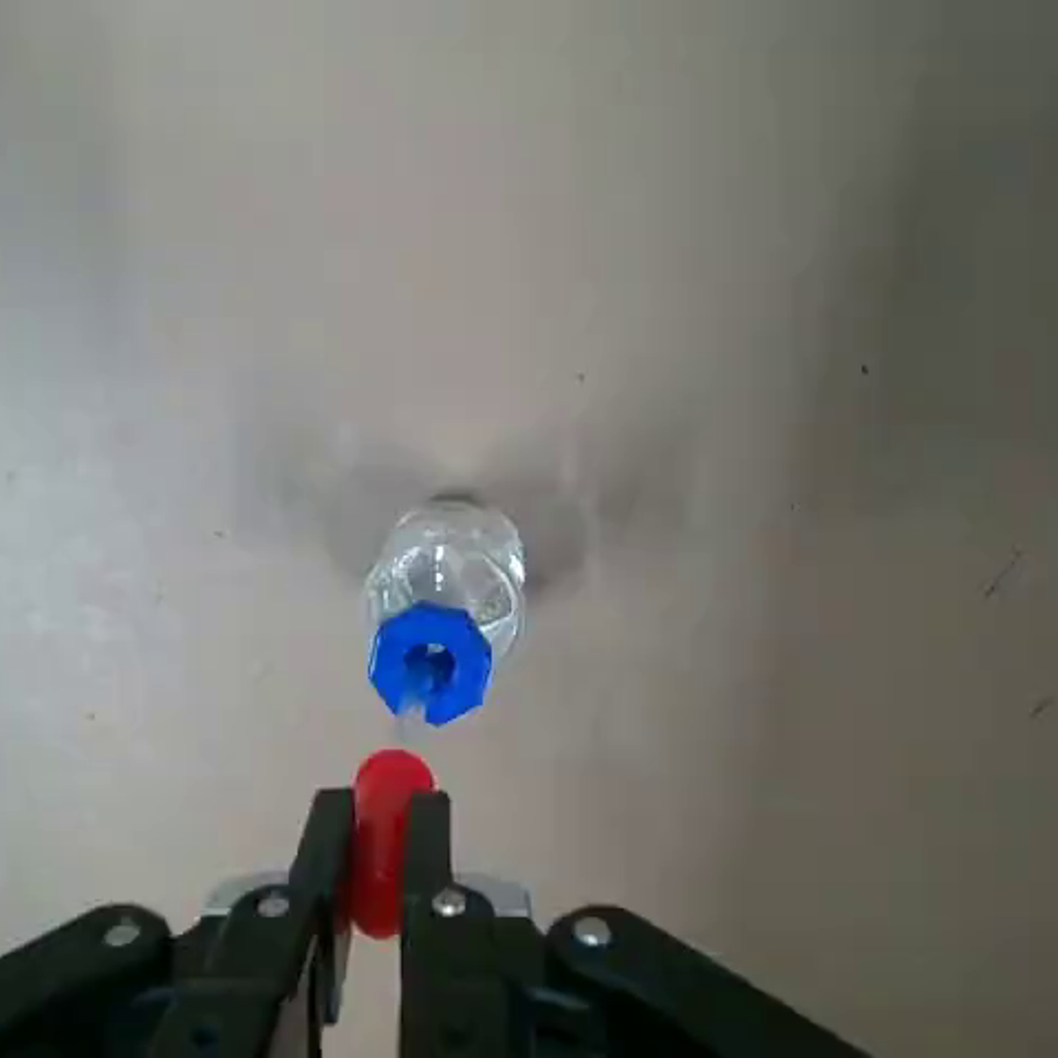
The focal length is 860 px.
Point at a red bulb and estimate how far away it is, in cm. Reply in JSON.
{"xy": [393, 772], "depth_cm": 15.7}
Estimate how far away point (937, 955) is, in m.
0.366
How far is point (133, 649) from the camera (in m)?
0.370
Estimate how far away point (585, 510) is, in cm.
33.2
